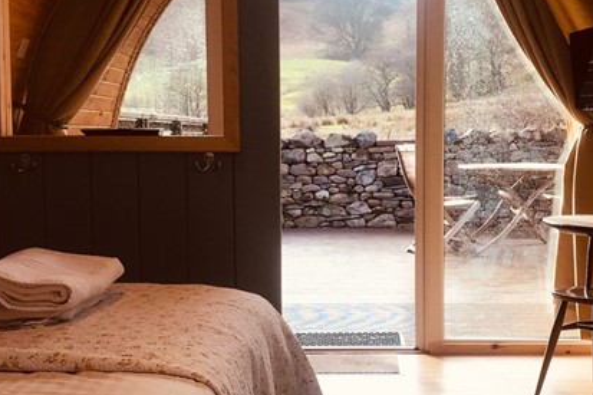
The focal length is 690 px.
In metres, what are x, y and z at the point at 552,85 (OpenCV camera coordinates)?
(1.26, -0.55, 3.32)

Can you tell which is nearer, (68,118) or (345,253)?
(68,118)

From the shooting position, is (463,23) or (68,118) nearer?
(68,118)

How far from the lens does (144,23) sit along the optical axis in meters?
3.30

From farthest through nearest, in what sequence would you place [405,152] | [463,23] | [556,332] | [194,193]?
[405,152]
[463,23]
[556,332]
[194,193]

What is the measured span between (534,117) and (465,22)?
60 centimetres

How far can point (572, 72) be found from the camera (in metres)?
3.27

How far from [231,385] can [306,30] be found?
388 cm

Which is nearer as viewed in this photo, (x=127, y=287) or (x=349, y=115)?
(x=127, y=287)

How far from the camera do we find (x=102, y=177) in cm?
219

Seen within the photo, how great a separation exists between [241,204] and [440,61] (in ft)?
5.61

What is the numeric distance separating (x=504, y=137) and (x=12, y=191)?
237 centimetres

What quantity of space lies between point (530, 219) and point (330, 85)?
225 cm

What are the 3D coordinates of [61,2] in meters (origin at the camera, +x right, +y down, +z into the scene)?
(-1.07, -0.89, 3.20)

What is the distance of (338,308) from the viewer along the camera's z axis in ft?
14.9

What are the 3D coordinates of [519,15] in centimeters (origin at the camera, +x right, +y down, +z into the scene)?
(109, -89, 330)

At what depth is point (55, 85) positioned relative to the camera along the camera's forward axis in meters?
2.98

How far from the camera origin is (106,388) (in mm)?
1105

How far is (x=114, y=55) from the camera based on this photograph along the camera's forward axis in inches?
127

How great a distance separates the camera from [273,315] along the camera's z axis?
180 centimetres

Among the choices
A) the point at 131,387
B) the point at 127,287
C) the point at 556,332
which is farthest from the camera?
the point at 556,332

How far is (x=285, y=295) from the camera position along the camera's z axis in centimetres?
494

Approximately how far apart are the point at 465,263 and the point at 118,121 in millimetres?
1866
